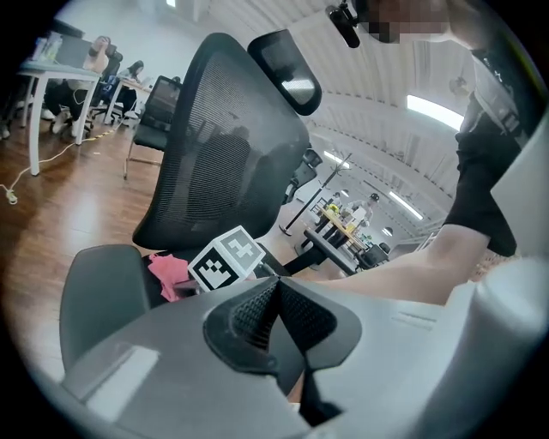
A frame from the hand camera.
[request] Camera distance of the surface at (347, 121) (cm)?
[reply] Depth: 260.9 cm.
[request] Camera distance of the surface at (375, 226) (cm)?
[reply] Depth: 411.3 cm.
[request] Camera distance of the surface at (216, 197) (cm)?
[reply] Depth: 29.3 cm.
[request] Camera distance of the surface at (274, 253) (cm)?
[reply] Depth: 148.8 cm.
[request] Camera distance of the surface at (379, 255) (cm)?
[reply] Depth: 240.4 cm.
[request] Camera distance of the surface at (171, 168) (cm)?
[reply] Depth: 19.2 cm.
